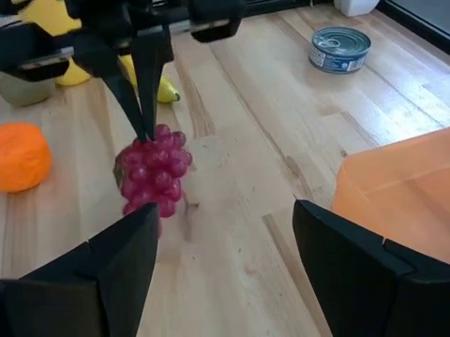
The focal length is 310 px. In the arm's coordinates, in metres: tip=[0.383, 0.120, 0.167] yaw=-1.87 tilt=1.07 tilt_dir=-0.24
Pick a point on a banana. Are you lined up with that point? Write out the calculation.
Banana: at (169, 95)
Spot straight below the gripper: (238, 331)
Offset right in the image ≈ -0.075 m
Offset up in the image ≈ 0.286 m
Image right, in the arm's axes = (cos(yaw), sin(yaw)) = (cos(-1.87), sin(-1.87)) = (-0.295, -0.956)
Image up, in the arm's axes = (-sin(yaw), cos(yaw)) = (0.956, -0.295)
Move = offset right × image right + offset up × image up = -0.075 × (-0.295, -0.956) + 0.286 × (0.956, -0.295) = (0.296, -0.013) m
New position = tip + move = (0.383, 0.120) + (0.296, -0.013) = (0.679, 0.107) m
Length of the move = √(0.296² + (-0.013)²) = 0.296 m
Lined up (within 0.02 m)? 0.296 ≥ 0.02, so no
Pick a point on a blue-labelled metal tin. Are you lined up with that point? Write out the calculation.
Blue-labelled metal tin: at (341, 45)
Spot straight below the gripper: (238, 331)
Offset right in the image ≈ 0.181 m
Offset up in the image ≈ 0.378 m
Image right, in the arm's axes = (cos(yaw), sin(yaw)) = (cos(-1.87), sin(-1.87)) = (-0.295, -0.956)
Image up, in the arm's axes = (-sin(yaw), cos(yaw)) = (0.956, -0.295)
Move = offset right × image right + offset up × image up = 0.181 × (-0.295, -0.956) + 0.378 × (0.956, -0.295) = (0.308, -0.285) m
New position = tip + move = (0.383, 0.120) + (0.308, -0.285) = (0.691, -0.165) m
Length of the move = √(0.308² + (-0.285)²) = 0.420 m
Lined up (within 0.02 m)? 0.420 ≥ 0.02, so no
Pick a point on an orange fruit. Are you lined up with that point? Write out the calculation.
Orange fruit: at (12, 154)
Spot straight below the gripper: (238, 331)
Offset right in the image ≈ -0.214 m
Offset up in the image ≈ 0.147 m
Image right, in the arm's axes = (cos(yaw), sin(yaw)) = (cos(-1.87), sin(-1.87)) = (-0.295, -0.956)
Image up, in the arm's axes = (-sin(yaw), cos(yaw)) = (0.956, -0.295)
Move = offset right × image right + offset up × image up = -0.214 × (-0.295, -0.956) + 0.147 × (0.956, -0.295) = (0.204, 0.161) m
New position = tip + move = (0.383, 0.120) + (0.204, 0.161) = (0.587, 0.281) m
Length of the move = √(0.204² + 0.161²) = 0.260 m
Lined up (within 0.02 m)? 0.260 ≥ 0.02, so no
